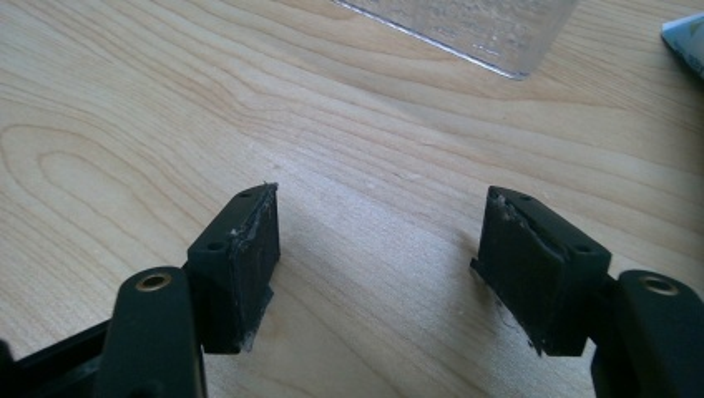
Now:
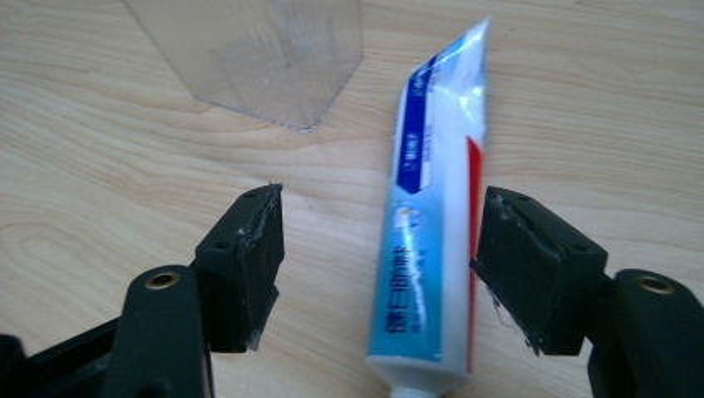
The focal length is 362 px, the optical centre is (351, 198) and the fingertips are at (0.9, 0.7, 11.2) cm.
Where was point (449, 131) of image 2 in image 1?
out of view
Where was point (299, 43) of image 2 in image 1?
out of view
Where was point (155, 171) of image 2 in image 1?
[270, 89]
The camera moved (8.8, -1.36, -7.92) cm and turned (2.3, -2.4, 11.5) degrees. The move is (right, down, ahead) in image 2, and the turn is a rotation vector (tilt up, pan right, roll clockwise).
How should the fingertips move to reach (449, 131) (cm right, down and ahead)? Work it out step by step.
Match in image 1: out of view, so can't triangulate
Depth by eye: about 16.8 cm
Right of the camera = (x - centre x) * depth / focal length = (449 - 351) * 16.8 / 362 = 4.5 cm
Down from the camera = (y - centre y) * depth / focal length = (131 - 198) * 16.8 / 362 = -3.1 cm
Offset = (right, down, depth) - fingertips = (4.5, -3.1, 16.8) - (0.9, 0.7, 11.2) = (3.6, -3.8, 5.6) cm
Is that point where the fingertips would close? no
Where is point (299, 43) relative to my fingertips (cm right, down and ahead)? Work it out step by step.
Match in image 1: out of view, so can't triangulate
Depth by eye: about 17.5 cm
Right of the camera = (x - centre x) * depth / focal length = (299 - 351) * 17.5 / 362 = -2.5 cm
Down from the camera = (y - centre y) * depth / focal length = (43 - 198) * 17.5 / 362 = -7.5 cm
Offset = (right, down, depth) - fingertips = (-2.5, -7.5, 17.5) - (0.9, 0.7, 11.2) = (-3.4, -8.2, 6.3) cm
Is that point where the fingertips would close? no
